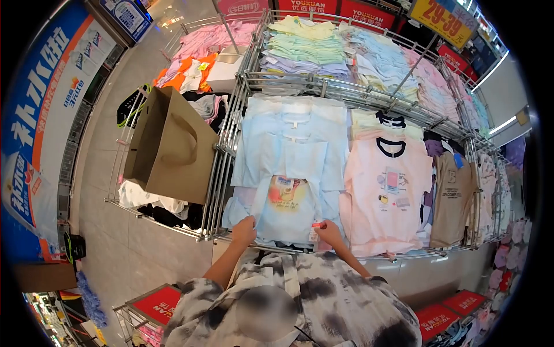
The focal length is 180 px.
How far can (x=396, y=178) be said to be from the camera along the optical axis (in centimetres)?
66.5

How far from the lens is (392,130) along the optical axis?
2.302 ft

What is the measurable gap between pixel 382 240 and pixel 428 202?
0.411 metres

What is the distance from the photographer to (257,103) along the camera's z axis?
2.708 feet

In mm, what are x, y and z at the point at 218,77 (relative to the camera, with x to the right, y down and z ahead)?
(-250, -517, 791)

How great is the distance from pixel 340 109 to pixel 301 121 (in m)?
0.213

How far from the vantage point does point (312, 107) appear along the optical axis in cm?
78.2

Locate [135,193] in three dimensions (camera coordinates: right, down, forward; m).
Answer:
(-0.712, 0.087, 0.760)

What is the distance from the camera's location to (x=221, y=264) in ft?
1.654

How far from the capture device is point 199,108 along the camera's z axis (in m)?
0.831

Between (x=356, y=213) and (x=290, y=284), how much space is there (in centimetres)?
45.0

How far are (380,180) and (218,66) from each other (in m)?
0.994

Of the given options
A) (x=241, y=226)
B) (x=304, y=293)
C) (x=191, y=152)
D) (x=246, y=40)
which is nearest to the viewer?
(x=304, y=293)

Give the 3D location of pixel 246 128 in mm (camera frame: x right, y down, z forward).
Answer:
(-95, -222, 789)

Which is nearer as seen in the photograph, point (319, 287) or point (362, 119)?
point (319, 287)

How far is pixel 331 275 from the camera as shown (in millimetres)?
338

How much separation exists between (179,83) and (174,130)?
2.346 feet

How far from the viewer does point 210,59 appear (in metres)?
0.913

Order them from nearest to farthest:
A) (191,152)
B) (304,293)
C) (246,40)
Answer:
(304,293), (191,152), (246,40)

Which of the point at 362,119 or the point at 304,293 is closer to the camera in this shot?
the point at 304,293

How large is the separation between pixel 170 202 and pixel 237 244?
356 mm

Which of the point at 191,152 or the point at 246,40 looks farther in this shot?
the point at 246,40

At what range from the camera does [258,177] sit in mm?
761
